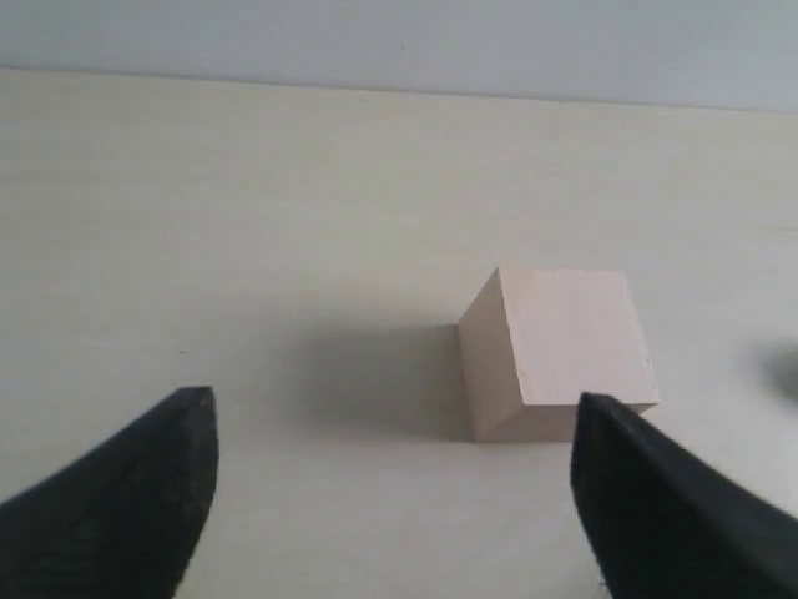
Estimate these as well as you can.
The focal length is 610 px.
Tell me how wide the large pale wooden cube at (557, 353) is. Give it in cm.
10.8 cm

